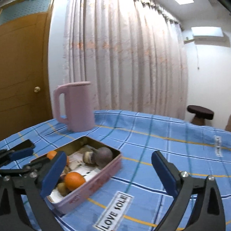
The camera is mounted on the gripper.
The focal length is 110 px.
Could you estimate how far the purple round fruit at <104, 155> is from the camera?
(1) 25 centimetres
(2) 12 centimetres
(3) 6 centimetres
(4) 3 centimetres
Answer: 1
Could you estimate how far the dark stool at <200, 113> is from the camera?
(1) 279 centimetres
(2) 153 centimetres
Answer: 2
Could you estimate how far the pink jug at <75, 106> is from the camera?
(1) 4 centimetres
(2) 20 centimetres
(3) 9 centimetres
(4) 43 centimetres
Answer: 4
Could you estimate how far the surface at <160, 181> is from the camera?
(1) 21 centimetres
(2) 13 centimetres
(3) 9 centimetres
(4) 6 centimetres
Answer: 1
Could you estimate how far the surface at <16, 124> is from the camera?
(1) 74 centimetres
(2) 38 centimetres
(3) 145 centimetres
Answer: 1
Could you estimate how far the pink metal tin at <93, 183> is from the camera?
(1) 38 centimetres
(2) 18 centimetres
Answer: 2
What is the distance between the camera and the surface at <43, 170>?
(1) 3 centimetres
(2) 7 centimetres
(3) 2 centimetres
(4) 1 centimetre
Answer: 2
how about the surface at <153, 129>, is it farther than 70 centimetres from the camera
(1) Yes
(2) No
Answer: 2
